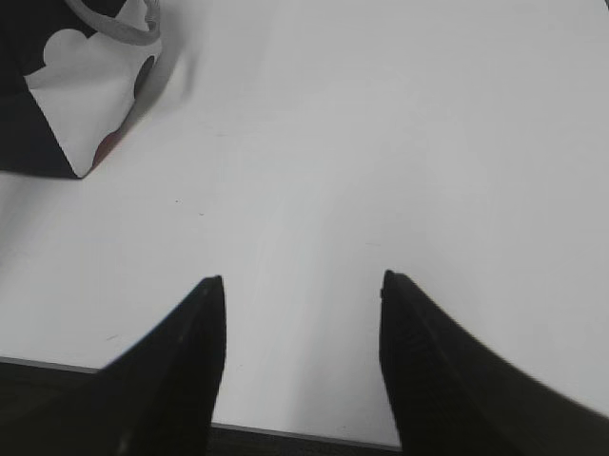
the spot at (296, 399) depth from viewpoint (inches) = 12.9
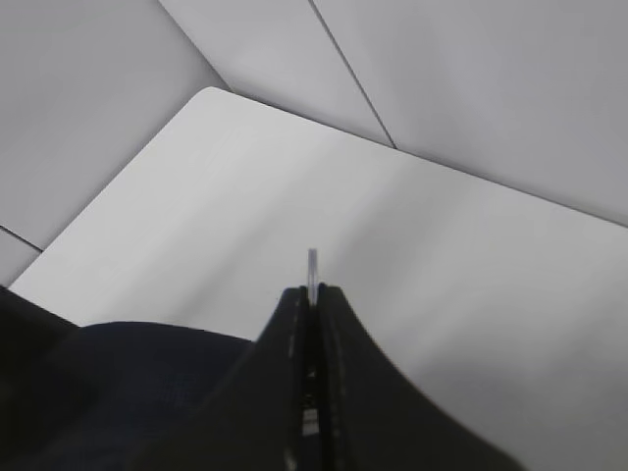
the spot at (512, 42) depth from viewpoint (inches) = 9.0
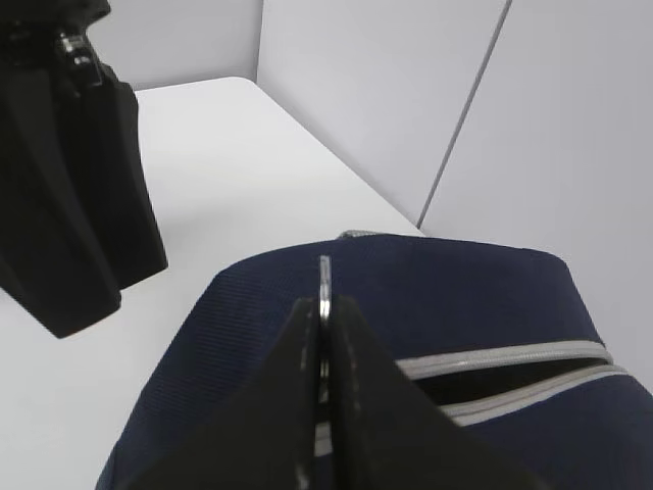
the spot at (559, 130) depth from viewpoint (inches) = 17.0
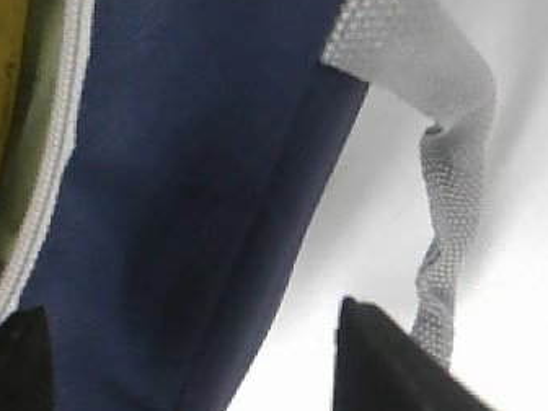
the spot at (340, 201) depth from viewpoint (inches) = 12.3
